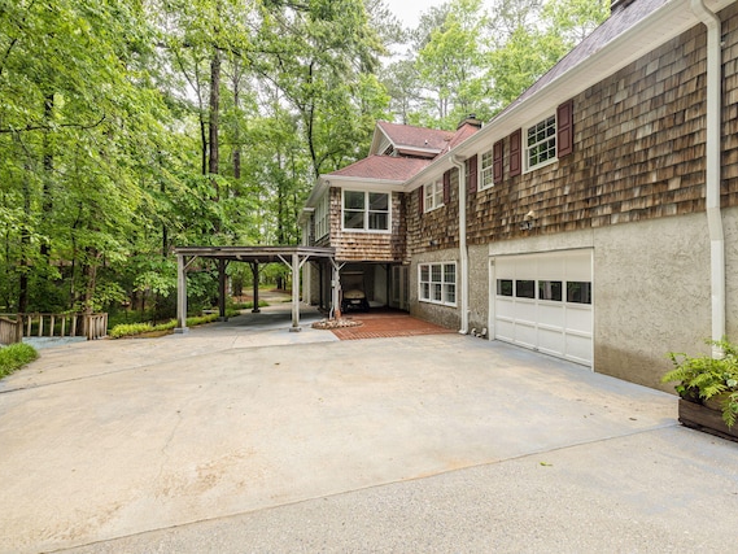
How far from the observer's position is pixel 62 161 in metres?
8.13

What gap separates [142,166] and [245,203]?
427 centimetres

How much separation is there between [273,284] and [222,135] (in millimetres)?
30566

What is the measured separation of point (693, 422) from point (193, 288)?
45.5 feet

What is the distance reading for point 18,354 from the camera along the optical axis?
22.4 feet

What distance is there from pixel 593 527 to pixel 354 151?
21.8m

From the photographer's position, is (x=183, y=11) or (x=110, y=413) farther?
(x=183, y=11)

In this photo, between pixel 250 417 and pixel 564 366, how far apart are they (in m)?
5.14

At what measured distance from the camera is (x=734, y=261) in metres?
3.68

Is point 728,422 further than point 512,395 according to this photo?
No

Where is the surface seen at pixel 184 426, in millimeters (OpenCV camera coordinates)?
(-1963, 1597, 3817)

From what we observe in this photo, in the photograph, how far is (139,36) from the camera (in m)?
6.73

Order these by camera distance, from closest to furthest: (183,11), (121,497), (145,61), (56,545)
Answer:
(56,545), (121,497), (183,11), (145,61)

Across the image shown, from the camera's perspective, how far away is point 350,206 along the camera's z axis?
1282cm

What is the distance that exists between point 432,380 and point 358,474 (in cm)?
270

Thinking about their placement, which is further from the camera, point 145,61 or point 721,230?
point 145,61

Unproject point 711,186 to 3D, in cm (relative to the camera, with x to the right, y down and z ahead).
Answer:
(390, -103, 381)

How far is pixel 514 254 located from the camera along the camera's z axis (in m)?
7.50

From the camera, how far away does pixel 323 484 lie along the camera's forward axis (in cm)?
264

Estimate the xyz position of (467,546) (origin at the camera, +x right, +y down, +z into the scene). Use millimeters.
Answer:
(561, 1524, 1947)

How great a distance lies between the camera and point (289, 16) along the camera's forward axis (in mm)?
14125

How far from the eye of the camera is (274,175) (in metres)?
22.8

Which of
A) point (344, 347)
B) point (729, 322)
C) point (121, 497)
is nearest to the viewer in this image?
point (121, 497)
